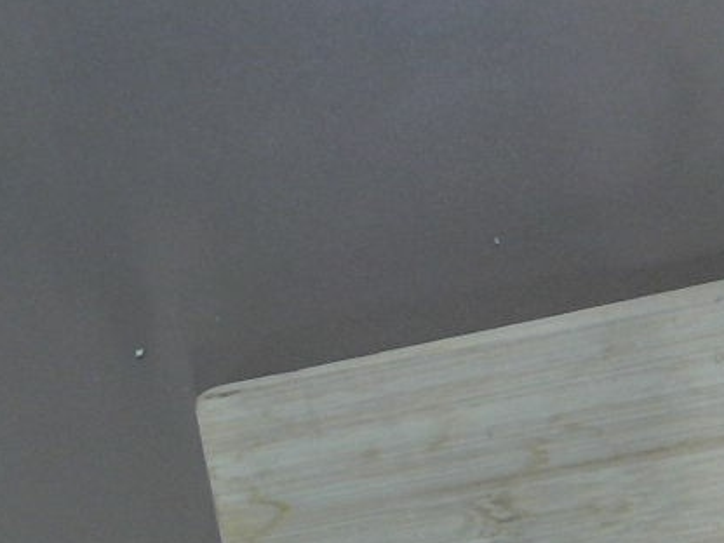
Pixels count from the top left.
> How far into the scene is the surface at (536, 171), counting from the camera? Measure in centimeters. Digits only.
23.8
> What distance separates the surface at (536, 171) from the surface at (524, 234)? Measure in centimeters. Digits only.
1.9
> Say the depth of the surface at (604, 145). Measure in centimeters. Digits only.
23.6
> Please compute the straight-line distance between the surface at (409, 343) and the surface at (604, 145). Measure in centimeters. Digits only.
8.2
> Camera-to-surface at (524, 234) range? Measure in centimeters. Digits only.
23.7
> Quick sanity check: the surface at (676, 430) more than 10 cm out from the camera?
yes
